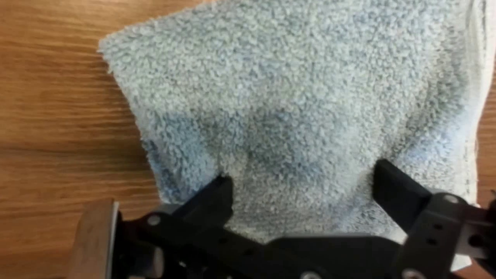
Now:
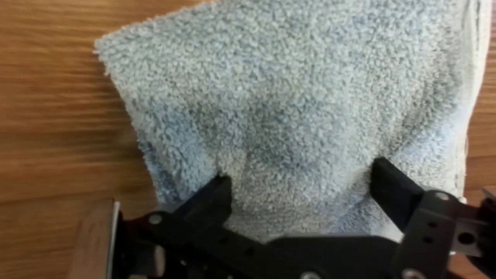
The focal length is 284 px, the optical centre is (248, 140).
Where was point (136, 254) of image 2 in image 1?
on the gripper
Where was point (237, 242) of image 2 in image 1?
on the gripper
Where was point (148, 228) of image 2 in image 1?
on the gripper
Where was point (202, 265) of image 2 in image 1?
on the gripper
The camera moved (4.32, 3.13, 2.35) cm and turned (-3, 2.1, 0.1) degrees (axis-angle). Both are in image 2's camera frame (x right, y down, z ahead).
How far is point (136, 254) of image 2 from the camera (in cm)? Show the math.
Match in image 1: it moves with the camera, so can't triangulate
Depth by eye: about 9.4 cm
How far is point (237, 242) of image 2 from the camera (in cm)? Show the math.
Match in image 1: it moves with the camera, so can't triangulate
Depth by eye: about 8.3 cm
